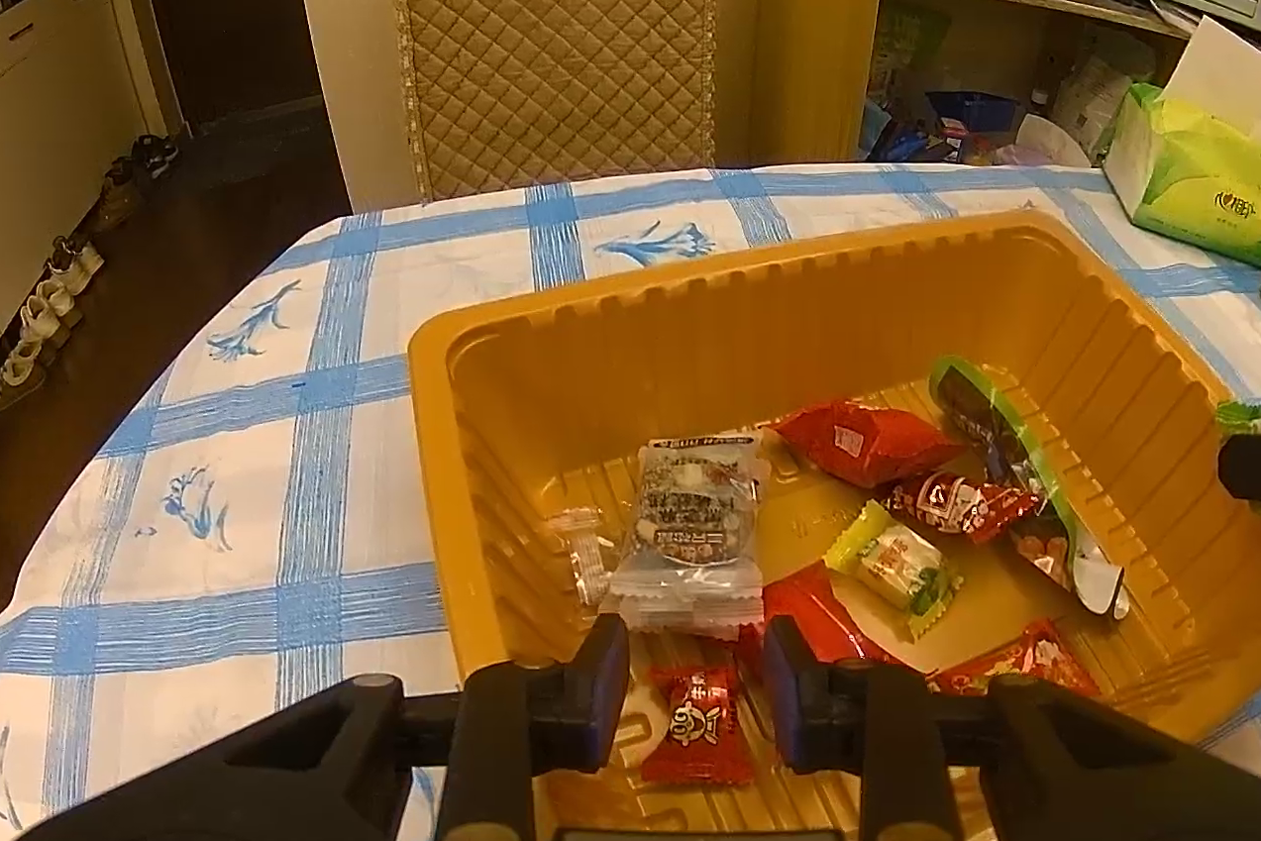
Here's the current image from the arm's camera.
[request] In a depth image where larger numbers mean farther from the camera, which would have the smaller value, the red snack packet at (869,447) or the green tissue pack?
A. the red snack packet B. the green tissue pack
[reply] A. the red snack packet
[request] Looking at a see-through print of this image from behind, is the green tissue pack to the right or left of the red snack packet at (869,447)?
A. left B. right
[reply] A. left
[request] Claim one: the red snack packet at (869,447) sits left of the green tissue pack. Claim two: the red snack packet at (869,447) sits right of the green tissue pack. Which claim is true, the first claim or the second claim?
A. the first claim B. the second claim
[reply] A. the first claim
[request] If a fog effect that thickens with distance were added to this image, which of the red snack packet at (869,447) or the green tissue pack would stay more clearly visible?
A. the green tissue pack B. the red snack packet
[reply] B. the red snack packet
